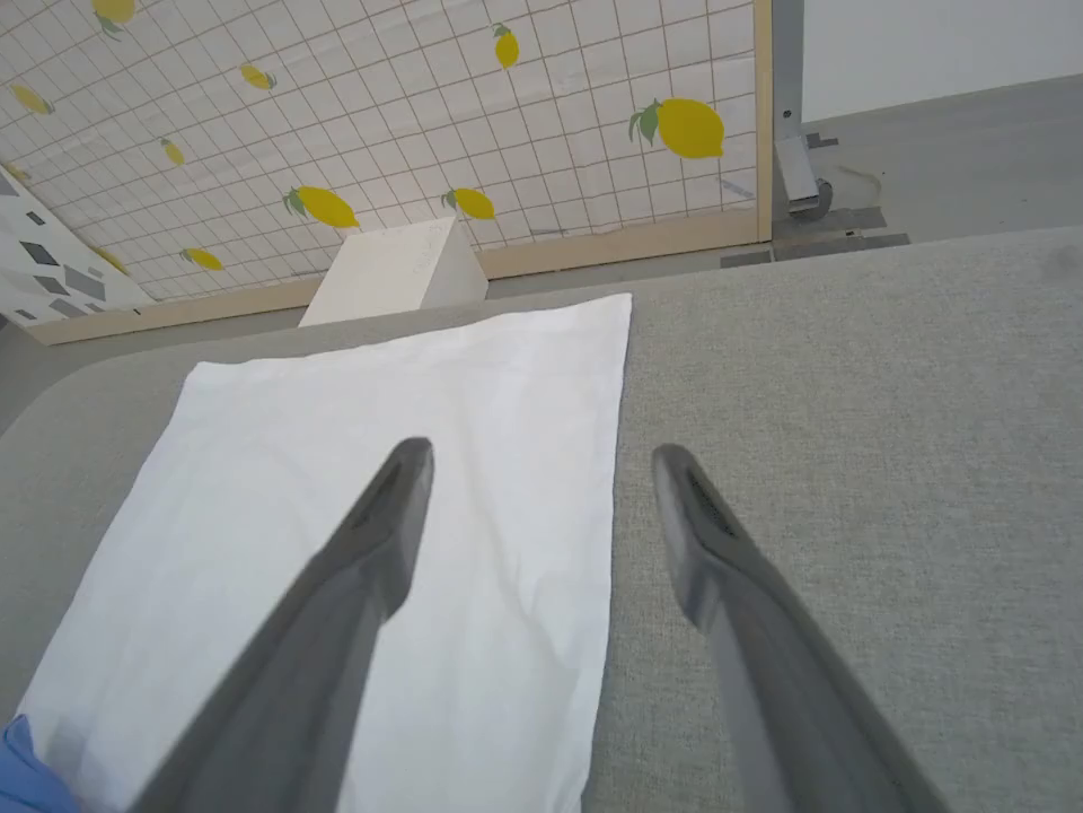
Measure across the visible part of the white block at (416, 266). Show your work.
Physical size ≈ 25.8 cm
Edge pixels: (322, 279), (475, 258)
Size in the image = √((475 − 322)² + (279 − 258)²) = 154 px
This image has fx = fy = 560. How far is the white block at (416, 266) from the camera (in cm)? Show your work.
Depth = focal length × physical size / size in the image = 560 × 25.8 / 154 = 93.8 cm
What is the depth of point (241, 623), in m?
0.28
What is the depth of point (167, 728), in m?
0.26
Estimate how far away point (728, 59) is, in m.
0.65
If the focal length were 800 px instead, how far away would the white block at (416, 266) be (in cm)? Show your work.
Depth = focal length × physical size / size in the image = 800 × 25.8 / 154 = 134.0 cm
